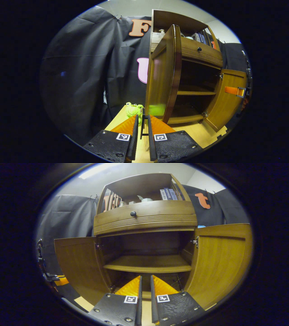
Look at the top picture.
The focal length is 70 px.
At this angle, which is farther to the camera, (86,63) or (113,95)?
(113,95)

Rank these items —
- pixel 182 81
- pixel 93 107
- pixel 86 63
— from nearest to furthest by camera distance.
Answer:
pixel 86 63, pixel 93 107, pixel 182 81

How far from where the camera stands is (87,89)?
398 mm

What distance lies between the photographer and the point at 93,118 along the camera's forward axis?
459 mm

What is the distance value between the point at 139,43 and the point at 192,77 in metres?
0.71

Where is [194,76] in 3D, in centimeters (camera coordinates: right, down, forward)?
(53.4, -6.9, 63.8)

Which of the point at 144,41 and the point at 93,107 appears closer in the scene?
the point at 93,107

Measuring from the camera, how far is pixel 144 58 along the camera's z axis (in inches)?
28.95

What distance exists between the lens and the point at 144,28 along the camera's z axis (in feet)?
2.12

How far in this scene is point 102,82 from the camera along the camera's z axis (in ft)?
1.87

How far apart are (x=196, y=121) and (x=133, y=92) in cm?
79.5

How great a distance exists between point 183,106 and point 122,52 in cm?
93.1

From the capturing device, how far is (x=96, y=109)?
0.53 meters

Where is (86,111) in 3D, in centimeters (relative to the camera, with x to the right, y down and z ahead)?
(-44.5, 25.9, 37.5)

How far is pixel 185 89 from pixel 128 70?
587 mm

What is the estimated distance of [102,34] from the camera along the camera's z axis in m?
0.44

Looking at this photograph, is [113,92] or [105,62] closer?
[105,62]

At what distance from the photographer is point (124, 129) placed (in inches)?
2.95

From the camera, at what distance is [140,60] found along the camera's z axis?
2.438 feet

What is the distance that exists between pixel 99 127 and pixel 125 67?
808mm

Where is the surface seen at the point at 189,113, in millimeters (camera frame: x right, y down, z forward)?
(424, 338, 520)

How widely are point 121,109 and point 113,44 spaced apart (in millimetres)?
793

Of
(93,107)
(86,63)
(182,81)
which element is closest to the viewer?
(86,63)
